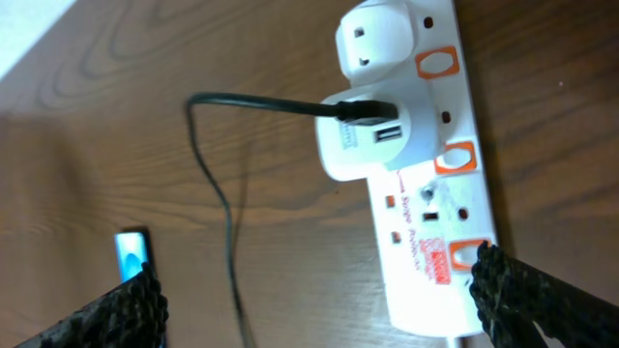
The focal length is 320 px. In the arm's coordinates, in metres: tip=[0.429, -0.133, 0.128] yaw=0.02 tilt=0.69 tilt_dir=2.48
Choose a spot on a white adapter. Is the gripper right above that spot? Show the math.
White adapter: pixel (364, 150)
Where the gripper would land: (406, 229)
Error right in the image ~ -0.014 m
Error up in the image ~ 0.045 m
Image right, in the arm's axes = (cos(yaw), sin(yaw)) = (cos(0.02), sin(0.02)) = (1.000, 0.020)
Image up, in the arm's axes = (-sin(yaw), cos(yaw)) = (-0.020, 1.000)
Move = error right * image right + error up * image up = -0.014 * (1.000, 0.020) + 0.045 * (-0.020, 1.000) = (-0.015, 0.045) m
Target = tip + move = (0.429, -0.133) + (-0.015, 0.045) = (0.414, -0.088) m
Length of the move = sqrt((-0.015)**2 + 0.045**2) = 0.047 m
Lined up (within 0.02 m)? 0.047 >= 0.02, so no
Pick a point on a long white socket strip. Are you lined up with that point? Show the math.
Long white socket strip: pixel (428, 197)
Where the gripper would land: (406, 229)
Error right in the image ~ 0.012 m
Error up in the image ~ 0.020 m
Image right, in the arm's axes = (cos(yaw), sin(yaw)) = (cos(0.02), sin(0.02)) = (1.000, 0.020)
Image up, in the arm's axes = (-sin(yaw), cos(yaw)) = (-0.020, 1.000)
Move = error right * image right + error up * image up = 0.012 * (1.000, 0.020) + 0.020 * (-0.020, 1.000) = (0.012, 0.020) m
Target = tip + move = (0.429, -0.133) + (0.012, 0.020) = (0.441, -0.113) m
Length of the move = sqrt(0.012**2 + 0.020**2) = 0.023 m
Lined up (within 0.02 m)? 0.023 >= 0.02, so no
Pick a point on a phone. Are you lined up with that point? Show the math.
Phone: pixel (133, 251)
Where the gripper would land: (406, 229)
Error right in the image ~ -0.353 m
Error up in the image ~ -0.074 m
Image right, in the arm's axes = (cos(yaw), sin(yaw)) = (cos(0.02), sin(0.02)) = (1.000, 0.020)
Image up, in the arm's axes = (-sin(yaw), cos(yaw)) = (-0.020, 1.000)
Move = error right * image right + error up * image up = -0.353 * (1.000, 0.020) + (-0.074) * (-0.020, 1.000) = (-0.352, -0.081) m
Target = tip + move = (0.429, -0.133) + (-0.352, -0.081) = (0.077, -0.214) m
Length of the move = sqrt((-0.352)**2 + (-0.081)**2) = 0.361 m
Lined up (within 0.02 m)? 0.361 >= 0.02, so no
